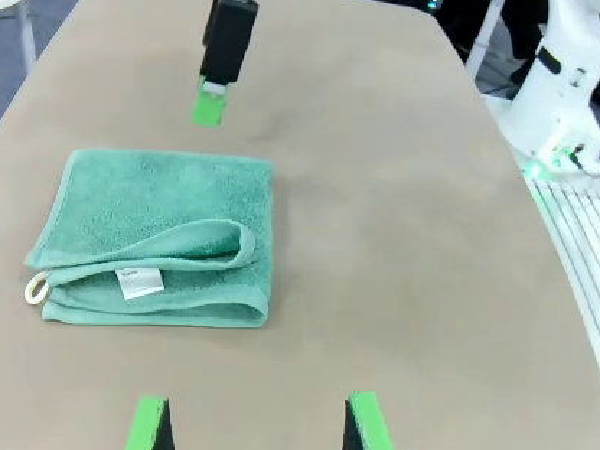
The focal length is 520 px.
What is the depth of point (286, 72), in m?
0.619
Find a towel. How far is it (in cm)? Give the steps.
Pixel: (196, 193)
Opposite edges: (41, 235), (272, 241)
Size in pixels = √((272 − 41)² + (241 − 235)²) = 231 px
Actual size ≈ 19.2 cm
Distance = focal length × actual size ÷ size in pixels = 520 × 19.2 ÷ 231 = 43.2 cm
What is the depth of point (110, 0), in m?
0.725
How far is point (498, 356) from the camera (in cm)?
39.7
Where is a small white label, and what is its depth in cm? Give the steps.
Pixel: (136, 280)
Opposite edges: (120, 285), (159, 275)
Size in pixels = √((159 − 120)² + (285 − 275)²) = 40 px
Actual size ≈ 3.1 cm
Distance = focal length × actual size ÷ size in pixels = 520 × 3.1 ÷ 40 = 40.3 cm
